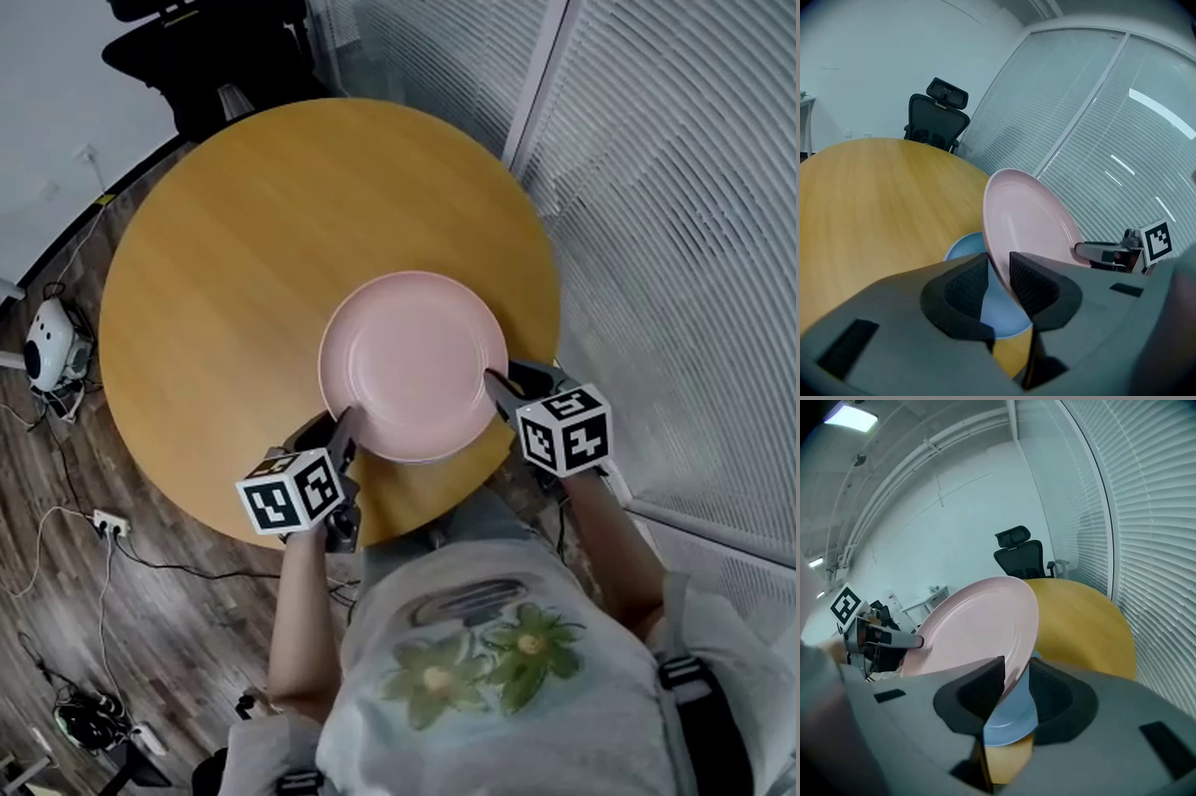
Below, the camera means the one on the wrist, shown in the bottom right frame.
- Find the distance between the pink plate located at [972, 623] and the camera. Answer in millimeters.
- 185 mm
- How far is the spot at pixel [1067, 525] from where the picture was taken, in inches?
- 28.5 in
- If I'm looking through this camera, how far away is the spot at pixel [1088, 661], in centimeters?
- 21.2 cm
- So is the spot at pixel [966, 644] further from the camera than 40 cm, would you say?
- No
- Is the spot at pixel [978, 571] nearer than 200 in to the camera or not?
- Yes
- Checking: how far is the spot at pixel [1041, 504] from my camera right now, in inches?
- 45.8 in
